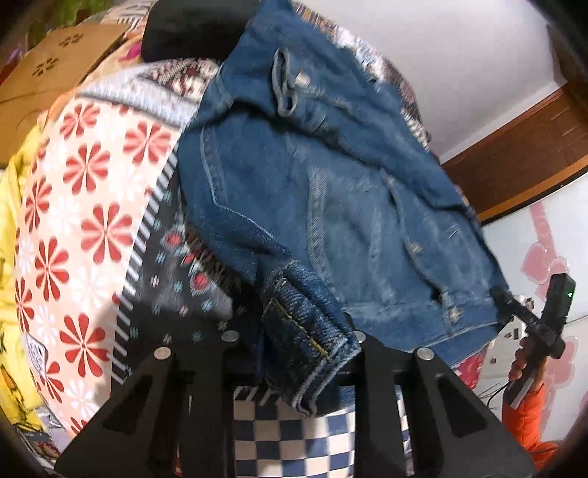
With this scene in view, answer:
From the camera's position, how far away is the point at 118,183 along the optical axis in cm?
11.6

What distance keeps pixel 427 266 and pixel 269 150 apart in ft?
0.68

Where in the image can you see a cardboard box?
[48, 70]

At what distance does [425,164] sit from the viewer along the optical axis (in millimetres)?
355

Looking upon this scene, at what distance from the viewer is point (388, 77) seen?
536mm

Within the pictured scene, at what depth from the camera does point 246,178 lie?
0.15 meters

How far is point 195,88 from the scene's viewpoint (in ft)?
0.59

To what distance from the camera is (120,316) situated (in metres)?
0.10

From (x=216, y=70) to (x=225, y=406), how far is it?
1.022 ft

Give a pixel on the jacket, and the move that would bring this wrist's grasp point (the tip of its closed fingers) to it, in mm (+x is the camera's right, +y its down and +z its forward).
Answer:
(312, 205), offset (14, -59, 43)

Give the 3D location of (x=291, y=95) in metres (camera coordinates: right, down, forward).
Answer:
(-0.004, -0.132, 0.180)

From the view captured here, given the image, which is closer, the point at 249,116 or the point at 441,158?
the point at 249,116

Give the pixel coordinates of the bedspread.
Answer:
(92, 228)

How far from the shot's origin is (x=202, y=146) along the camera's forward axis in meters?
0.15

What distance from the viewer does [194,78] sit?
0.18m

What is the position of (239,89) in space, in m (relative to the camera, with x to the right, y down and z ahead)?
(-0.049, -0.129, 0.162)

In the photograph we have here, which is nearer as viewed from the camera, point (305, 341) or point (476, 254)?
point (305, 341)

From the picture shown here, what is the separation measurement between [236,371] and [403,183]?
329mm

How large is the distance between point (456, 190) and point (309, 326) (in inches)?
17.91

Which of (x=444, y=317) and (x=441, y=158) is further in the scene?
(x=441, y=158)
